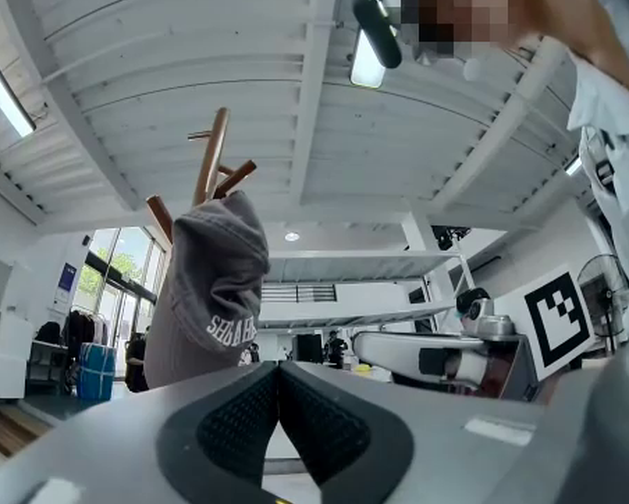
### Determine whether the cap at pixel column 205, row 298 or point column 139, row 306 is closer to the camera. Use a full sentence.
When the cap at pixel column 205, row 298 and point column 139, row 306 are compared by distance to the camera, the closer is the cap at pixel column 205, row 298.

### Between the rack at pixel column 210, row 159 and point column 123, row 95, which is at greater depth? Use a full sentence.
In terms of distance to the camera, between the rack at pixel column 210, row 159 and point column 123, row 95 the larger belongs to point column 123, row 95.

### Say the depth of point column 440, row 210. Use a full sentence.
From the viewpoint of this photo, point column 440, row 210 is 281.1 centimetres away.

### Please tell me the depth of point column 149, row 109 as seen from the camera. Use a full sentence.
The distance from the camera to point column 149, row 109 is 117.5 centimetres.

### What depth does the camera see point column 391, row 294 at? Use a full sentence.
Measured from the camera, point column 391, row 294 is 508.1 centimetres away.

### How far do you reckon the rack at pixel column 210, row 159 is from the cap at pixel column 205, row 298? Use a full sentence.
The estimated distance from the cap at pixel column 205, row 298 to the rack at pixel column 210, row 159 is 28.2 centimetres.

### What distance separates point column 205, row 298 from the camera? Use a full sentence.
The camera is separated from point column 205, row 298 by 18.1 centimetres.

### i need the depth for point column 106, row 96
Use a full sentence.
Along the camera's viewing axis, point column 106, row 96 is 92.8 centimetres out.

